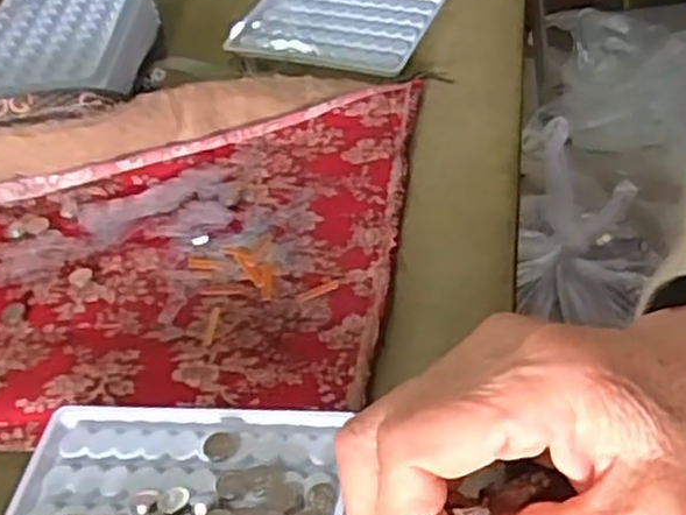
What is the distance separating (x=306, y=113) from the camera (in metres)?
0.476

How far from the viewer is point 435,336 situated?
0.371 metres

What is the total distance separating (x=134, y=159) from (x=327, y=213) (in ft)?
0.393

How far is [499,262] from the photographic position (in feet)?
1.298

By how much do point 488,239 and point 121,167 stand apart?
0.695 feet

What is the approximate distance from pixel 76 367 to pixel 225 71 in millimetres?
243

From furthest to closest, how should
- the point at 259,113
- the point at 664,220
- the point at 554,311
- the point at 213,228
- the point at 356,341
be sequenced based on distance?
the point at 664,220, the point at 554,311, the point at 259,113, the point at 213,228, the point at 356,341

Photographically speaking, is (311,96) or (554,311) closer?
(311,96)

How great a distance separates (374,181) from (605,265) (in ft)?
1.490

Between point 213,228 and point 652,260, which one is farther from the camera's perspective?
point 652,260

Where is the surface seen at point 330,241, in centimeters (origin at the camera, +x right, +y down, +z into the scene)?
(-0.5, -0.8, 41.7)

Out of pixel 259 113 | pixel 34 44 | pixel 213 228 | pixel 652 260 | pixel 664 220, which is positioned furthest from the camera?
pixel 664 220

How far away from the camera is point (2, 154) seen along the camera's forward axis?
452mm

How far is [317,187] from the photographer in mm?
445

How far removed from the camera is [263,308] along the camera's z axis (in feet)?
1.304

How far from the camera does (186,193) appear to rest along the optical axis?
0.460m

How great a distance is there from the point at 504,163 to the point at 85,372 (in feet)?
0.779

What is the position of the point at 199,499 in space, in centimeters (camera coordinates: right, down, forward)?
(-5.2, 9.2, 31.9)

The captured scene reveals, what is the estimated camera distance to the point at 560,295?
0.769m

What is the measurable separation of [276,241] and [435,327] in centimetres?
10.0

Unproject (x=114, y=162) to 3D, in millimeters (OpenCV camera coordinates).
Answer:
(-123, -53, 472)

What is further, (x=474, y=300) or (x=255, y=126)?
(x=255, y=126)

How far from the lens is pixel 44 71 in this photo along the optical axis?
51.7 centimetres
